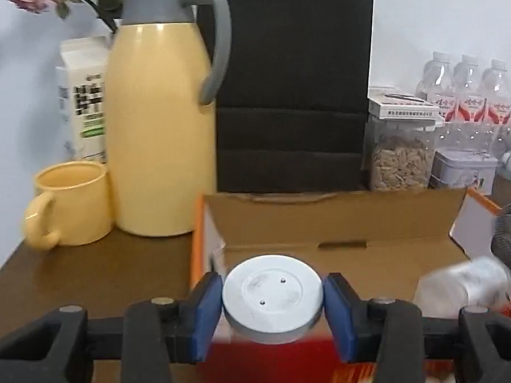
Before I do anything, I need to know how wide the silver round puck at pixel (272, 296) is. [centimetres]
3 centimetres.
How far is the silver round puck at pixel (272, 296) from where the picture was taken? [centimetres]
13 centimetres.
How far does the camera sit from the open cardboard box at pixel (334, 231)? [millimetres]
482 millimetres.
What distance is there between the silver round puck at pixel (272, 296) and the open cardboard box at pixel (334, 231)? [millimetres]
356 millimetres.
